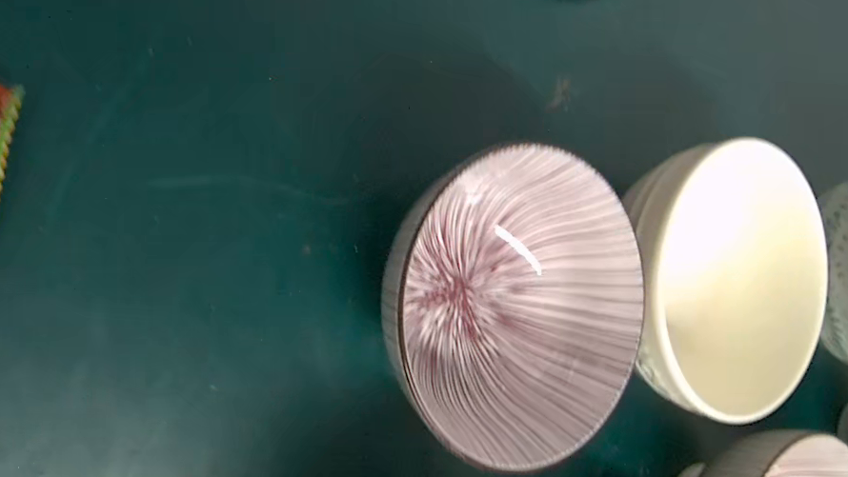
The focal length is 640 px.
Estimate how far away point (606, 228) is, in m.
0.256
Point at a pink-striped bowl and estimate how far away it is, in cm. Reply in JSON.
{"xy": [514, 307], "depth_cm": 27.9}
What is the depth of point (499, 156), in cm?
22.9
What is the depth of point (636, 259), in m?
0.257
